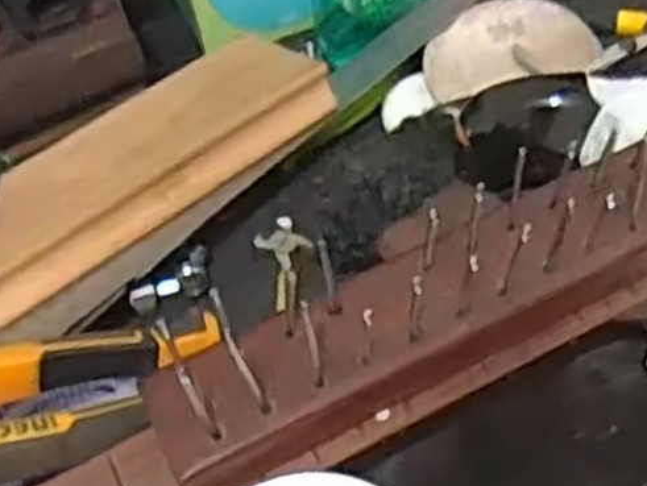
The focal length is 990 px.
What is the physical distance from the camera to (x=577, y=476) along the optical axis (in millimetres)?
416

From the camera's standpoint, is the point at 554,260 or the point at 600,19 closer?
the point at 554,260

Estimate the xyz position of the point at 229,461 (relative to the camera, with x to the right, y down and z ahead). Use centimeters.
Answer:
(-3.3, 7.7, 35.3)

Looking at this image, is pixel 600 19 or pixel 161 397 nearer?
pixel 161 397

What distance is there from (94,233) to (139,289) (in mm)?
43

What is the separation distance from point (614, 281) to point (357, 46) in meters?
0.267

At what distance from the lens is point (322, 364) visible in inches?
14.44

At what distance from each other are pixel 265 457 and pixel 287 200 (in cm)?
20.6

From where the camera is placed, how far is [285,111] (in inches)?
20.08

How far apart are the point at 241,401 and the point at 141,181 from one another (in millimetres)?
167

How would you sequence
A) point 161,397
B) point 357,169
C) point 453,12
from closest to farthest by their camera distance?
point 161,397 < point 357,169 < point 453,12

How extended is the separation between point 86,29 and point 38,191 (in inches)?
3.82

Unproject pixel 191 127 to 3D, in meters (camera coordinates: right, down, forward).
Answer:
(-0.066, -0.058, 0.505)

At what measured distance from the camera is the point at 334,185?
1.562 feet

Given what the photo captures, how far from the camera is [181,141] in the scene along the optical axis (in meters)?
0.501

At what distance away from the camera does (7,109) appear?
1.711 feet

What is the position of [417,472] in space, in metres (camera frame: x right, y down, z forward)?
(0.040, 0.098, 0.426)

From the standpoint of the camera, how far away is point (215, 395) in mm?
362

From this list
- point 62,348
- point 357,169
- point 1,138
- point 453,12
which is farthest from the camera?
point 453,12

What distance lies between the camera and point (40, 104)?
1.729 ft

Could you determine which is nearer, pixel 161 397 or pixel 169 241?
pixel 161 397

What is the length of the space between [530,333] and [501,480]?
7.5cm

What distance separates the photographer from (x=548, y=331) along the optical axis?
1.277 ft
